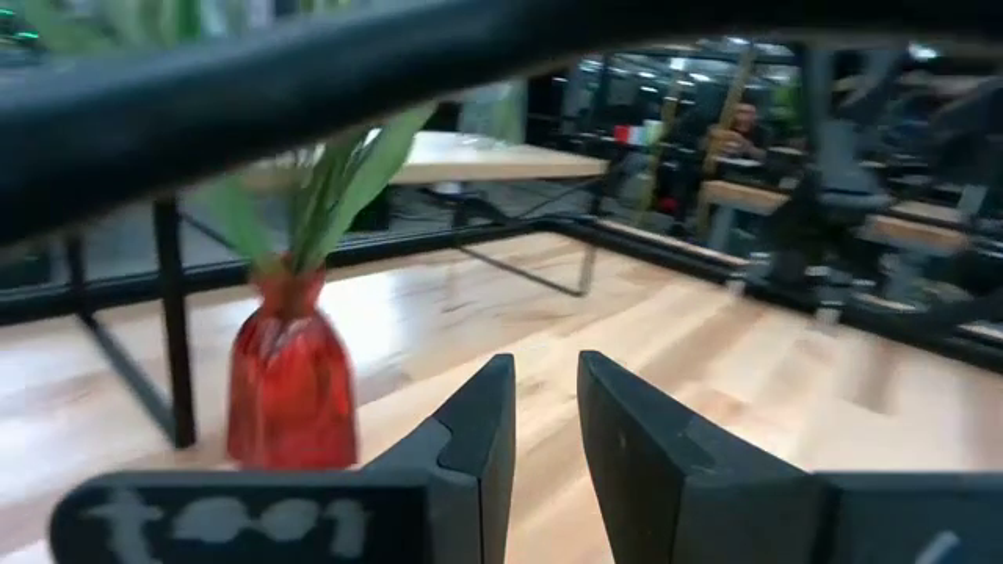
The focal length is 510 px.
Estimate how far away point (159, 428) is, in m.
0.278
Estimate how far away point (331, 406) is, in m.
0.251
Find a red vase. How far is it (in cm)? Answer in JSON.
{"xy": [290, 433], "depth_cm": 23.9}
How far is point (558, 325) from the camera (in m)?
0.486
